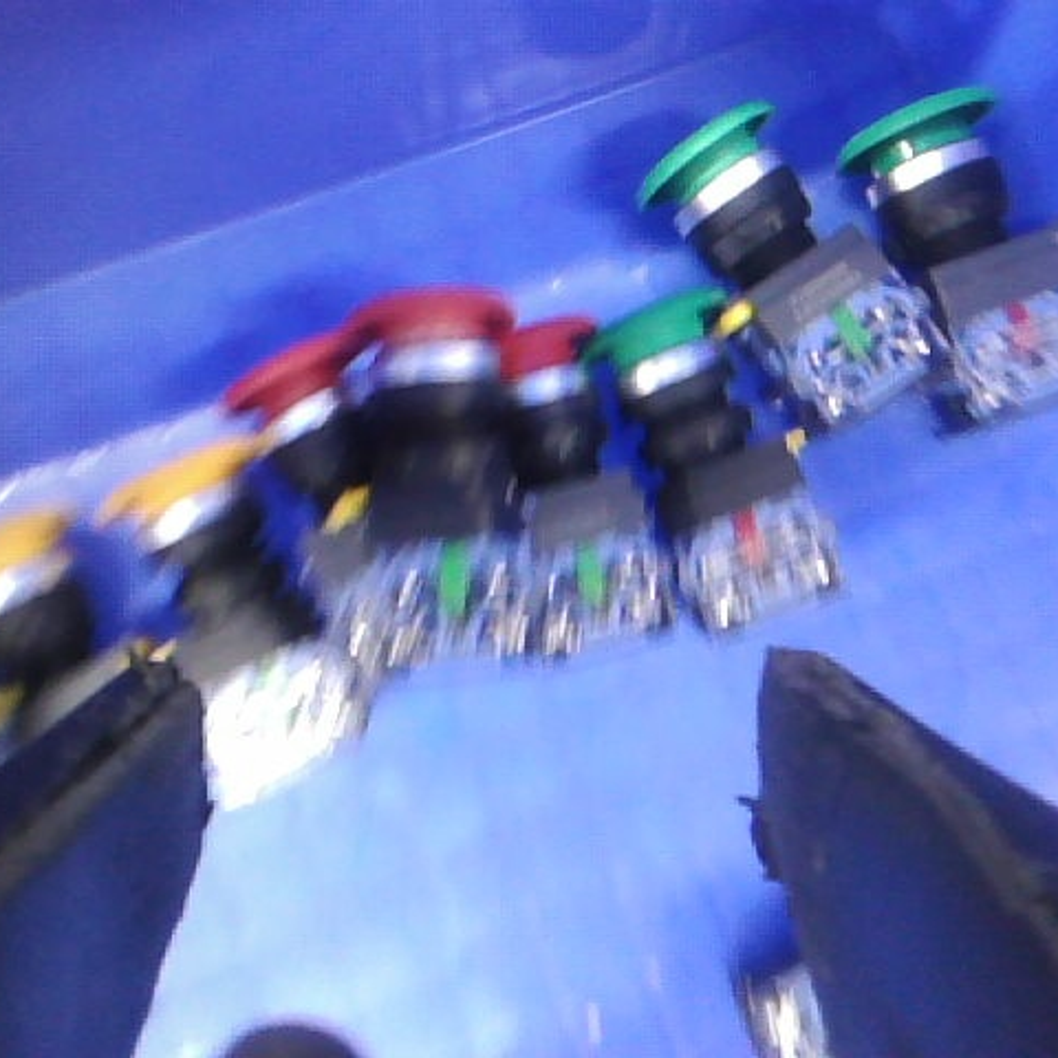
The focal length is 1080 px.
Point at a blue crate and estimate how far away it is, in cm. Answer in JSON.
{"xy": [47, 214], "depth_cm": 24.7}
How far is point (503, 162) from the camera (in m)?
0.289
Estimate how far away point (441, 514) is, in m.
0.220
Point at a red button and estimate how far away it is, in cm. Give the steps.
Pixel: (311, 364)
Edge pixels: (281, 350), (306, 397)
Span in the image = √((306 - 281)² + (397 - 350)²) = 53 px
Actual span ≈ 1.2 cm
Distance = focal length × actual span / span in the image = 1080 × 1.2 / 53 = 24.5 cm
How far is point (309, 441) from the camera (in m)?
0.247
